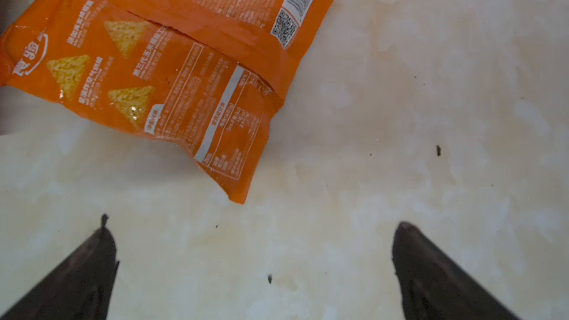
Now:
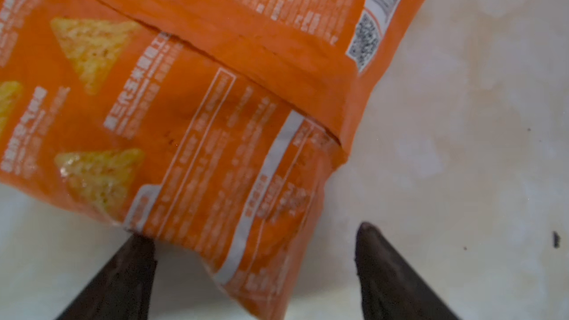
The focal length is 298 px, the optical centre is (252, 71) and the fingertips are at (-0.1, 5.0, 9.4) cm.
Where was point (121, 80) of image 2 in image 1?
[141, 50]
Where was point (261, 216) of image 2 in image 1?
[221, 126]
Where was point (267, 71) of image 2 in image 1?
[222, 44]
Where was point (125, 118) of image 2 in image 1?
[144, 70]
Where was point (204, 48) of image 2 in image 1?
[186, 32]
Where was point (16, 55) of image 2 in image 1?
[86, 41]
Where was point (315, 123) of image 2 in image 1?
[251, 72]
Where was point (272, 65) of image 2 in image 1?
[225, 40]
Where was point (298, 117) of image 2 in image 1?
[241, 69]
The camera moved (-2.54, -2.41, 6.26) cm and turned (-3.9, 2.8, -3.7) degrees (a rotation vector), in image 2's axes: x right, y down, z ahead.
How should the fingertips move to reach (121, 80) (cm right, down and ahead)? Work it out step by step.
In image 1: (141, 50)
Lens distortion: small
Without the rotation = (141, 50) rotated by (3.9, -2.8, 3.7) degrees = (125, 21)
Shift in y = 21 - 80 = -59 px
Pixels from centre = 21 - 71 = -50 px
Depth = (focal length · move down - pixels from centre · move ahead) / shift = (298 · (-2.41) - (-50) · 6.26) / (-59) = (-718.18 - (-313)) / (-59) = -405.18 / (-59) = 6.9 cm
Right of the camera = (x - centre x) · depth / focal length = (121 - 252) · 6.9 / 298 = -3.0 cm
Down from the camera = (y - centre y) · depth / focal length = (80 - 71) · 6.9 / 298 = 0.2 cm
From the fingertips = (right, down, depth) - fingertips = (-3.0, 0.2, 6.9) - (-0.1, 5.0, 9.4) = (-2.9, -4.8, -2.5) cm
Would the fingertips close on that exact spot? no
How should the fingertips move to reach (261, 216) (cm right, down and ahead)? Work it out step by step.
In image 1: (221, 126)
Lens distortion: small
Without the rotation = (221, 126) rotated by (3.9, -2.8, 3.7) degrees = (204, 103)
Shift in y = 103 - 216 = -113 px
Pixels from centre = 103 - 71 = 32 px
Depth = (focal length · move down - pixels from centre · move ahead) / shift = (298 · (-2.41) - 32 · 6.26) / (-113) = (-718.18 - 200.32) / (-113) = -918.5 / (-113) = 8.1 cm
Right of the camera ≈ 0.2 cm
Down from the camera ≈ 3.7 cm
From the fingertips = (right, down, depth) - fingertips = (0.2, 3.7, 8.1) - (-0.1, 5.0, 9.4) = (0.3, -1.3, -1.3) cm
Would the fingertips close on that exact spot? maybe
